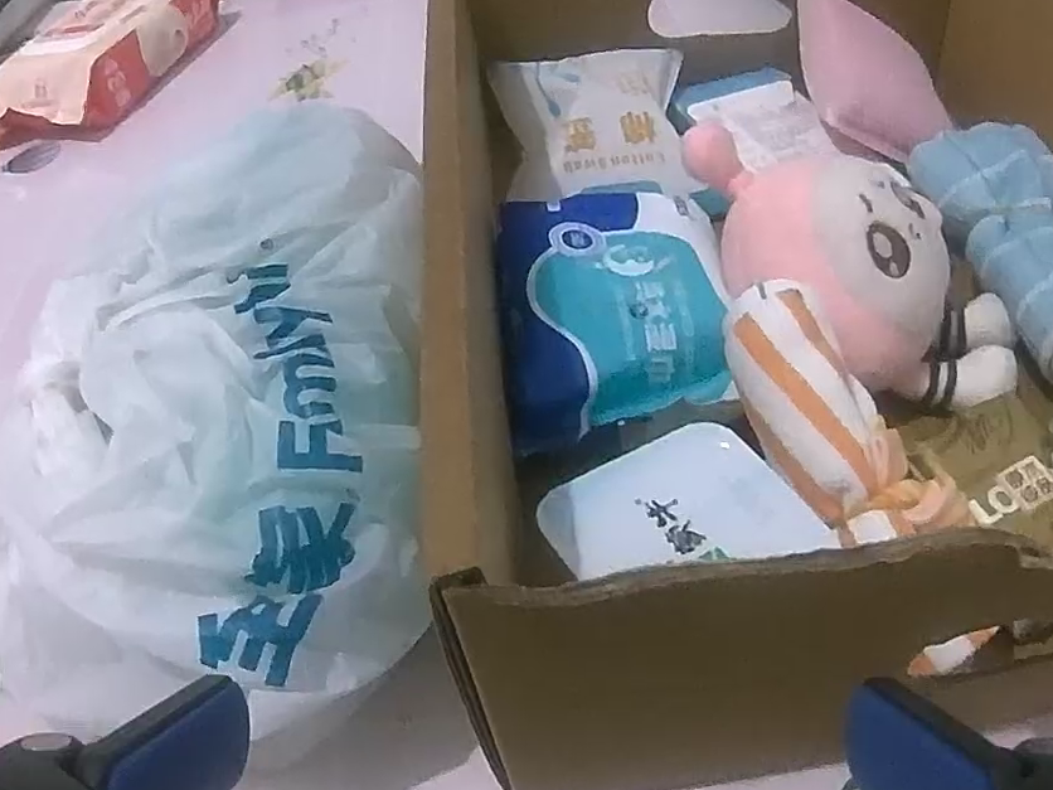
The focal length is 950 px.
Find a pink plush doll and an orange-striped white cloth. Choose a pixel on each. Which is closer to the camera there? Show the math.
Pink plush doll: at (842, 229), depth ≈ 25.8 cm
Orange-striped white cloth: at (820, 429), depth ≈ 23.0 cm
Comparison: 23.0 < 25.8
Closer to the camera: orange-striped white cloth
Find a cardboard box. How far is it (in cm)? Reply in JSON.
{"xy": [659, 678], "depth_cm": 18.9}
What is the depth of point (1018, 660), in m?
0.213
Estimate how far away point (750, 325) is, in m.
0.251
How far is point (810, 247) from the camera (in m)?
0.258
